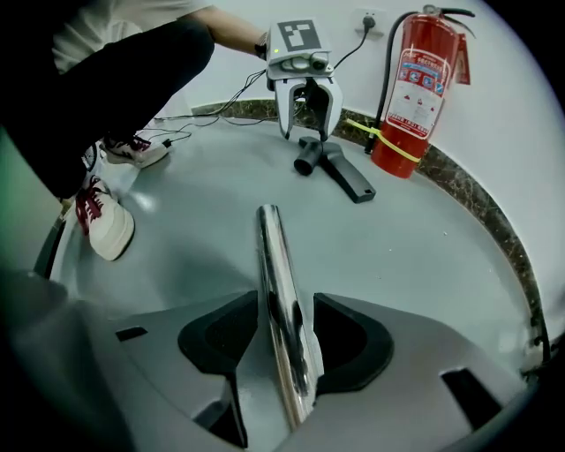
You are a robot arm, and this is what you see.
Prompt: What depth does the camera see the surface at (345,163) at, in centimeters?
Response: 24.8cm

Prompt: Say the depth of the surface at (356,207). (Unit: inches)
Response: 8.4in

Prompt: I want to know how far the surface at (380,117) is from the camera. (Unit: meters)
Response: 0.261m

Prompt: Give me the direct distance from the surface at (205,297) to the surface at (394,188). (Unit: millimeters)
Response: 411mm

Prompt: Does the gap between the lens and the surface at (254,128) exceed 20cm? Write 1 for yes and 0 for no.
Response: 1

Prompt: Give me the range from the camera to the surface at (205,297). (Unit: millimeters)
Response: 132mm

